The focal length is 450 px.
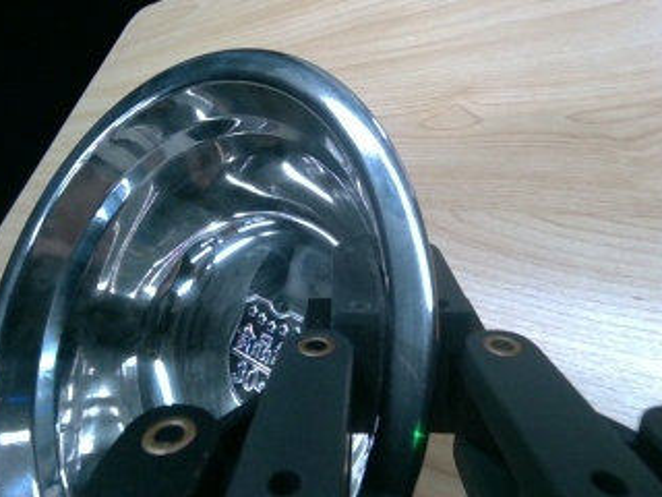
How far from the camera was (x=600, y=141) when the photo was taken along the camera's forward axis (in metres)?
0.176

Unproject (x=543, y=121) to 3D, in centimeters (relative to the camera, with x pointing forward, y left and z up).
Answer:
(19.4, -9.3, 5.6)

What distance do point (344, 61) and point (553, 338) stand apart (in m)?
0.215

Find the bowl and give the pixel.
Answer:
[205,257]

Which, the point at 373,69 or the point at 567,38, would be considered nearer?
the point at 567,38

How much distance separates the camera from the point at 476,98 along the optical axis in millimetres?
219

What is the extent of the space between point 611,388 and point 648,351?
16 mm

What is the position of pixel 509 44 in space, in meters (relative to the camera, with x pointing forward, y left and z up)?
(0.224, -0.091, 0.103)

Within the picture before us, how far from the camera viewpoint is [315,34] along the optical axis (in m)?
0.323

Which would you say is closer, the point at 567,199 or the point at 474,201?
the point at 567,199

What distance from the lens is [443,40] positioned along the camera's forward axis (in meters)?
0.250

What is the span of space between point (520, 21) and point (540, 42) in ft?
0.070

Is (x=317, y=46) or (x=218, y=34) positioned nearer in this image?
(x=317, y=46)

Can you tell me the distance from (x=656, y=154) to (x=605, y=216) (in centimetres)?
3.0

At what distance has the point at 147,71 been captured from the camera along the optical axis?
455 mm

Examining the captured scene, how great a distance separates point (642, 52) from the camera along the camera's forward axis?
18.4 cm

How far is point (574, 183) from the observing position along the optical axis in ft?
0.571

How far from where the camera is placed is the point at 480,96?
21.8cm
